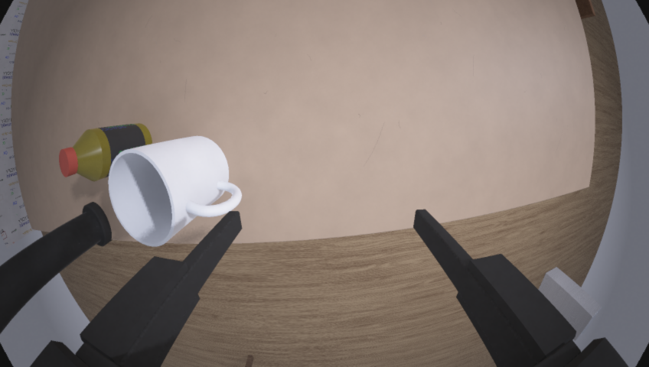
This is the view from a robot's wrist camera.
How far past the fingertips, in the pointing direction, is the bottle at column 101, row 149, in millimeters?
Roughly 39 millimeters ahead of the tips.

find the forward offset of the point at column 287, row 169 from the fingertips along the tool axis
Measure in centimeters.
Close to 13.3 centimeters.

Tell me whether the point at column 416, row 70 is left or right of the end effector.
I'd say right.

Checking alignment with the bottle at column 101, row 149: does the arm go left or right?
Left, that's it.

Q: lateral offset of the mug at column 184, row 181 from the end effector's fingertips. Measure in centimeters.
Approximately 12.1 centimeters to the left.

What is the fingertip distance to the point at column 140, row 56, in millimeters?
About 347 millimeters from the point at column 140, row 56.

